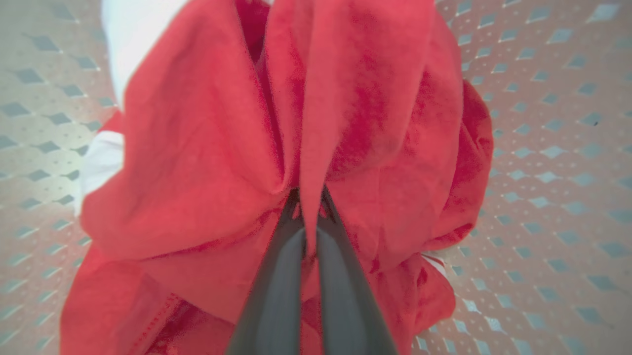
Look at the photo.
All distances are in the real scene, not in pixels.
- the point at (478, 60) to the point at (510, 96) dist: 2.4 centimeters
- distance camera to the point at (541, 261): 9.6 centimeters
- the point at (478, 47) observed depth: 11.9 centimeters
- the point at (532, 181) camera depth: 10.8 centimeters
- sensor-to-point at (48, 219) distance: 11.5 centimeters
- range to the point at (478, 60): 12.3 centimeters
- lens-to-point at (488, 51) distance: 11.7 centimeters
